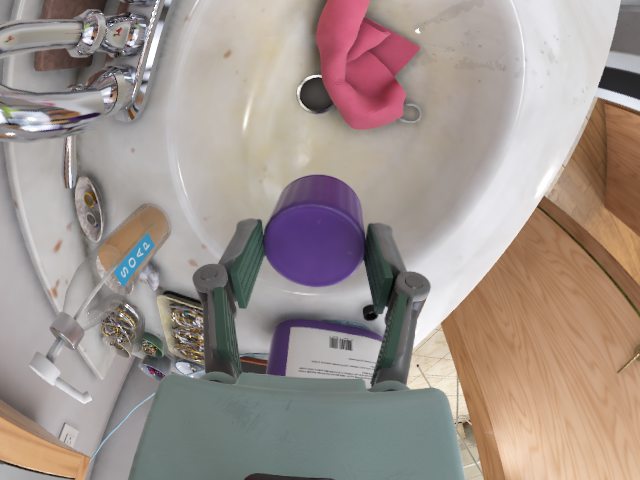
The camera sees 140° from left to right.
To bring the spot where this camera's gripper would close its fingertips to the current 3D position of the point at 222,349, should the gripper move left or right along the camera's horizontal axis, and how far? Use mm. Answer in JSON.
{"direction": "left", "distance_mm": 27}

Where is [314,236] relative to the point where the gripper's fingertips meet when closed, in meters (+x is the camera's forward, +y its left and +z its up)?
(-0.001, -0.001, 0.008)

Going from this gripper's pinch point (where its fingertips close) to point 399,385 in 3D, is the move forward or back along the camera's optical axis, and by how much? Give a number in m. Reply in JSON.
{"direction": "back", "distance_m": 0.073}

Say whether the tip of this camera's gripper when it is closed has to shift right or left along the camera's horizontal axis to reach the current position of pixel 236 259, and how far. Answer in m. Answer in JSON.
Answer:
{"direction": "left", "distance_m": 0.033}

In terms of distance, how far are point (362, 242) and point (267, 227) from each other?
0.164ft

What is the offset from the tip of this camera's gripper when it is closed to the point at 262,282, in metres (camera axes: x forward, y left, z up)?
(0.173, 0.066, -0.045)

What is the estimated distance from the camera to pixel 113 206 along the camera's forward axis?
0.802 feet

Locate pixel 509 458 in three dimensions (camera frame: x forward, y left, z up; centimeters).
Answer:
(60.1, -78.7, -90.8)

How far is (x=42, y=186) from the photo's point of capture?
0.16 metres

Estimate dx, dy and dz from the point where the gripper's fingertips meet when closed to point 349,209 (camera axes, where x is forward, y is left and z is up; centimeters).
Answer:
(-0.4, -1.8, 2.2)

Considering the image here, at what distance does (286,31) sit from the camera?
233 mm

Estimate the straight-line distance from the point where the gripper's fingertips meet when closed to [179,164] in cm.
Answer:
18.7

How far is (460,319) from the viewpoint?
4.244 feet

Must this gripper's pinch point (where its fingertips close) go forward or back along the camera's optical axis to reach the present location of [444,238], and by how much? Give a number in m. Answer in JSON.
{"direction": "forward", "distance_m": 0.130}

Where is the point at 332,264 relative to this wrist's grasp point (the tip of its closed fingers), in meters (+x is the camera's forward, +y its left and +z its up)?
(0.008, -0.010, -0.007)

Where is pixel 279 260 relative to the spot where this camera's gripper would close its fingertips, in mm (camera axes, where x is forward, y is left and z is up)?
(9, 19, -5)

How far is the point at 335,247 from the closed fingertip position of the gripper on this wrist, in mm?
12

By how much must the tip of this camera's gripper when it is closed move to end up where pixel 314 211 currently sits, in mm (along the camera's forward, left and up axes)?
(-9, -1, 20)

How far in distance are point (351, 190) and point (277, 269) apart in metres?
0.07

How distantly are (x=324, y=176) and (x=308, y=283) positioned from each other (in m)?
0.07
